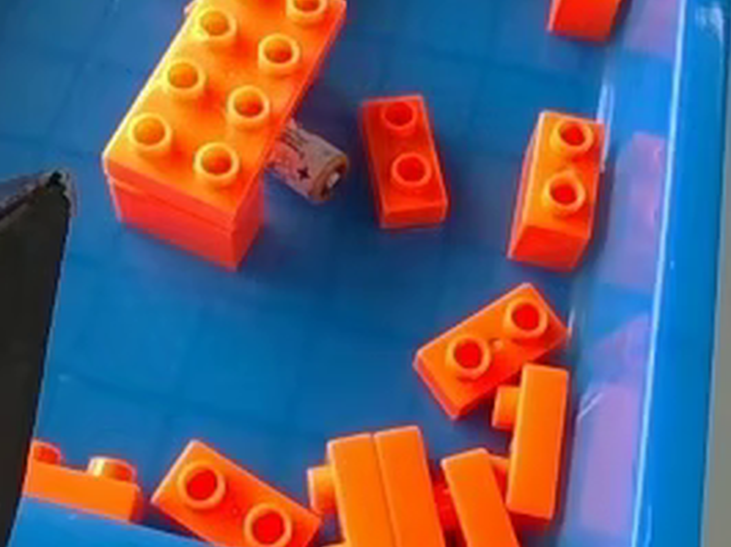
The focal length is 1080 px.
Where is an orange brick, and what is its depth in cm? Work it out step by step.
Position in the image: (515, 331)
Edge pixels: (429, 389), (550, 308)
Span in the image = sqrt((550 - 429)^2 + (389 - 308)^2) = 146 px
Physical span: about 3.0 cm
Depth = focal length * physical span / span in the image = 1080 * 3.0 / 146 = 22.2 cm
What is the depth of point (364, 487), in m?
0.198
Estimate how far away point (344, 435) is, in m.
0.217
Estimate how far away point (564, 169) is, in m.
0.231
